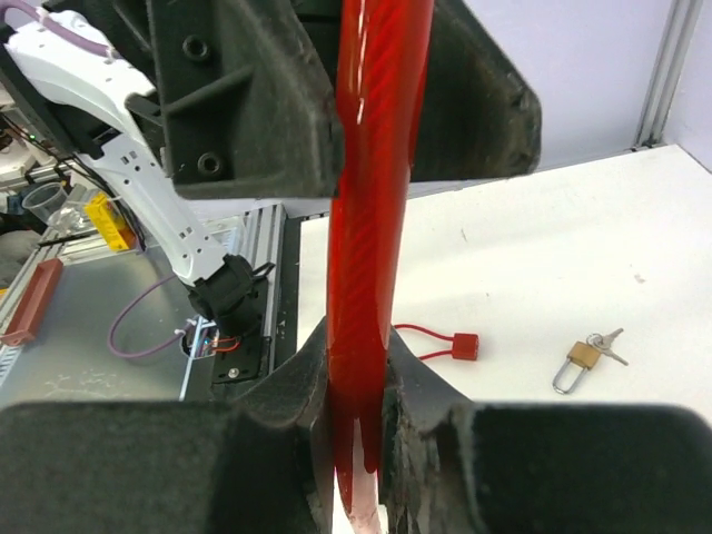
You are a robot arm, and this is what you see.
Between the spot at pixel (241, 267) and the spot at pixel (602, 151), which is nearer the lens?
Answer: spot at pixel (241, 267)
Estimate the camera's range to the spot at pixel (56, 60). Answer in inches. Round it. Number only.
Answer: 12
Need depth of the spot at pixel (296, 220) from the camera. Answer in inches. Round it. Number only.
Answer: 34
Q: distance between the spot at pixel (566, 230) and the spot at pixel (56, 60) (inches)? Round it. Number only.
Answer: 26
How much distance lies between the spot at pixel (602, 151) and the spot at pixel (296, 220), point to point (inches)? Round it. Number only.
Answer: 24
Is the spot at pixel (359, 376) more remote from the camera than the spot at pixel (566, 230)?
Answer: no
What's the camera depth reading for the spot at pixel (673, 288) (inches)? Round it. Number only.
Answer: 23
